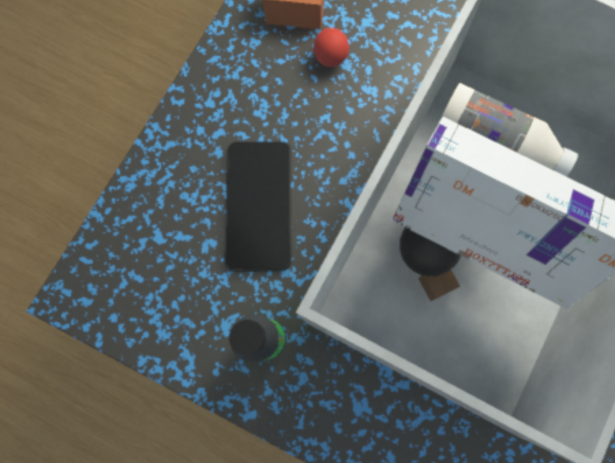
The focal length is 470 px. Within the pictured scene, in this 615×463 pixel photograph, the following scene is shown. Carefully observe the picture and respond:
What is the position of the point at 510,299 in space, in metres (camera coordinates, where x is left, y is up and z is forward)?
(-0.236, -0.079, 0.521)

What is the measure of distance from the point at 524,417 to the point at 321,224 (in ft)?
1.01

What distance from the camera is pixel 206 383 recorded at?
1.699 ft

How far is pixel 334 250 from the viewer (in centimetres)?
37.4

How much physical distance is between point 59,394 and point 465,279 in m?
1.14

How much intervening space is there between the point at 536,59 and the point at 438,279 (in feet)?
0.87

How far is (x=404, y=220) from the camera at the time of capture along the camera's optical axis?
44.7 centimetres

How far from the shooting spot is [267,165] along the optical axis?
1.861 ft

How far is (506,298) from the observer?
1.712 feet

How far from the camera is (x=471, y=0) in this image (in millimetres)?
423

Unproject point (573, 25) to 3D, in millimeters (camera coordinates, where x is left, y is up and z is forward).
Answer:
(-260, 200, 454)

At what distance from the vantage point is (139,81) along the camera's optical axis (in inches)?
56.42

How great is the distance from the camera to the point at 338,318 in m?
0.53

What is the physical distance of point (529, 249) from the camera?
0.39 metres

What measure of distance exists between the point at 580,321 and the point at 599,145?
24.0cm

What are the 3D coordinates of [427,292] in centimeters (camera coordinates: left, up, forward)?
(-13.7, -7.0, 52.0)
